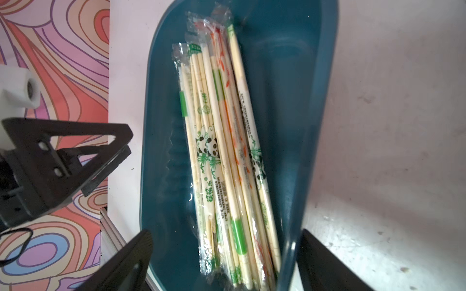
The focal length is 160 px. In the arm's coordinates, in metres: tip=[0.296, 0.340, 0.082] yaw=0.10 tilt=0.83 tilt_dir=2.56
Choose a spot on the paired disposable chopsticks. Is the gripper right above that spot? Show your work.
Paired disposable chopsticks: at (222, 151)
Going straight down, the gripper lands at: (269, 211)
Gap right in the image ≈ -0.037 m
Gap up in the image ≈ 0.046 m
Image right, in the arm's axes = (cos(yaw), sin(yaw)) = (cos(0.10), sin(0.10)) = (0.995, 0.100)
Image up, in the arm's axes = (-sin(yaw), cos(yaw)) = (-0.100, 0.995)
Move = gap right × image right + gap up × image up = -0.037 × (0.995, 0.100) + 0.046 × (-0.100, 0.995) = (-0.041, 0.042) m
Target = tip + move = (0.296, 0.340) + (-0.041, 0.042) = (0.255, 0.382) m
Distance to move = √((-0.041)² + 0.042²) = 0.059 m
Lined up (within 0.02 m)? 0.059 ≥ 0.02, so no
